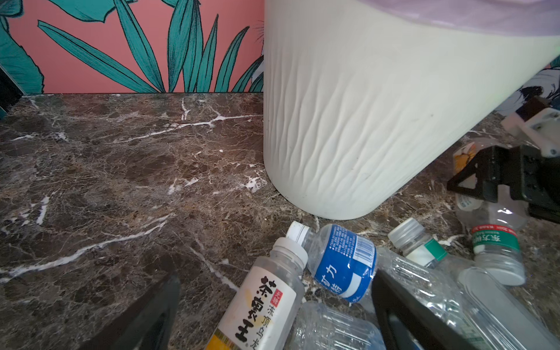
(1) Is pixel x=117, y=276 at a shallower depth than the white-labelled bottle at x=263, y=305?
Solution: No
(2) how far apart pixel x=280, y=202 and the white-labelled bottle at x=263, y=305
Answer in a sentence.
Solution: Measured in 3D, the distance from pixel x=280, y=202 to the white-labelled bottle at x=263, y=305 is 14.3 cm.
(3) How far from the camera would you say pixel x=280, y=202 is? Answer in a sentence.
Solution: From the lens, pixel x=280, y=202 is about 29.3 cm away.
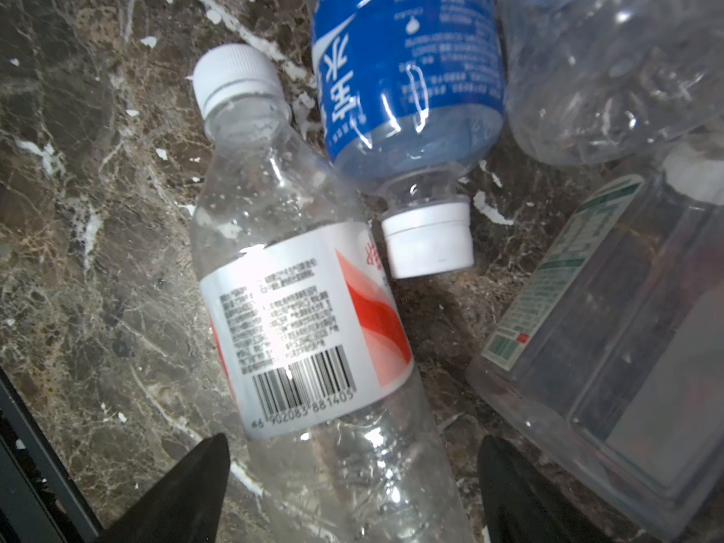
(4) Is pixel x=681, y=453 at a shallower depth than pixel x=691, y=526?
Solution: Yes
(5) how far apart pixel x=195, y=479 and the red-and-white bottle at x=305, y=319
Answer in a sentence.
Solution: Measured in 3D, the distance from pixel x=195, y=479 to the red-and-white bottle at x=305, y=319 is 4.7 cm.
(6) How far from the camera would you say pixel x=195, y=479 is? Answer in a sentence.
Solution: From the lens, pixel x=195, y=479 is about 7.4 cm away.
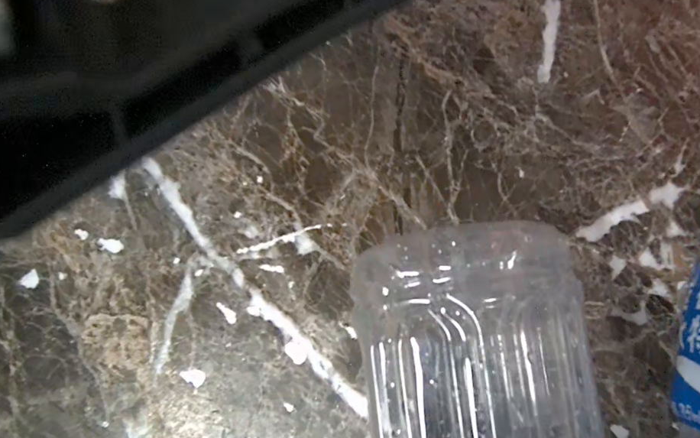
(7) Is the ribbed bottle at x=486, y=407 at a shallower depth than pixel x=90, y=403?
Solution: Yes
(8) how far apart pixel x=536, y=397 and the ribbed bottle at x=486, y=407
Answer in a sentence.
Solution: Measured in 3D, the distance from pixel x=536, y=397 to the ribbed bottle at x=486, y=407 is 1.2 cm.
(9) How far from the camera would you say pixel x=252, y=134 is? Answer in a sentence.
Solution: From the lens, pixel x=252, y=134 is about 20.1 cm away.
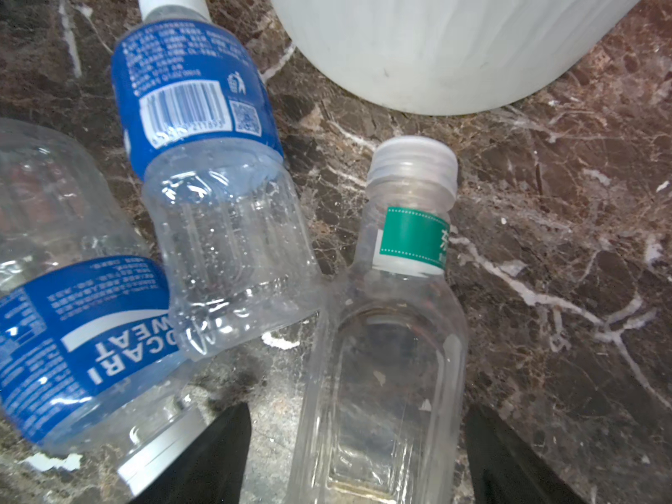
(10) Is pixel x=161, y=126 at a shallower depth than pixel x=471, y=322?
Solution: Yes
(11) how far apart pixel x=566, y=319 and pixel x=471, y=322
Answer in a sentence.
Solution: Measured in 3D, the distance from pixel x=566, y=319 to pixel x=471, y=322 is 5.0 cm.
(12) How far from the camera would you say pixel x=636, y=402 is? Answer in a sentence.
Solution: From the lens, pixel x=636, y=402 is about 13.2 cm away.
